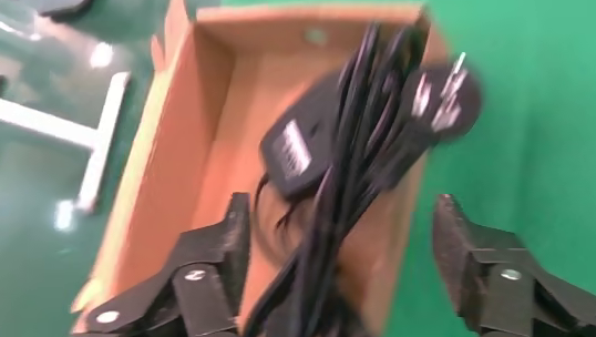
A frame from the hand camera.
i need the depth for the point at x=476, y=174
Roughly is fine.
29 centimeters
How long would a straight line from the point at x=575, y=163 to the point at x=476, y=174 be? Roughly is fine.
5 centimeters
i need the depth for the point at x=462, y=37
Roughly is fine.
32 centimeters
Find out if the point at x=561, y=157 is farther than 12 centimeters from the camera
yes
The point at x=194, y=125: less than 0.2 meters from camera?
no
